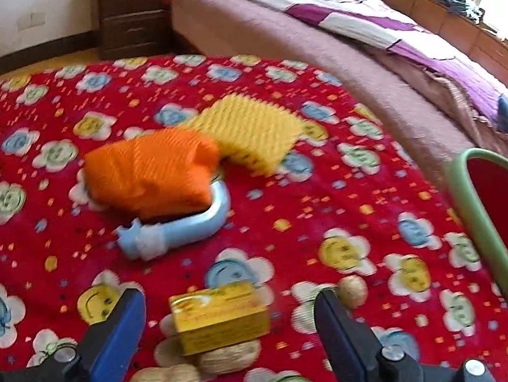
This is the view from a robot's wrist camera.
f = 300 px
### The small yellow box — how long is it in centimeters? Tell me briefly.
4.0 centimetres, roughly.

### distance from camera to the small yellow box in centimeters? Tell me briefly.
Approximately 12.6 centimetres.

